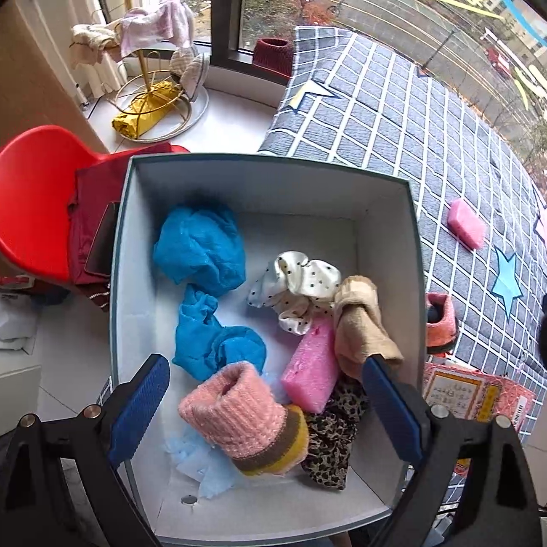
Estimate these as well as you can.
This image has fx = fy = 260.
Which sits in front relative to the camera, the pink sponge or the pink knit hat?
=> the pink knit hat
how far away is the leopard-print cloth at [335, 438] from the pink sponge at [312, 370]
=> 7.7cm
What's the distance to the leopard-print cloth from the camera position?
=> 19.4cm
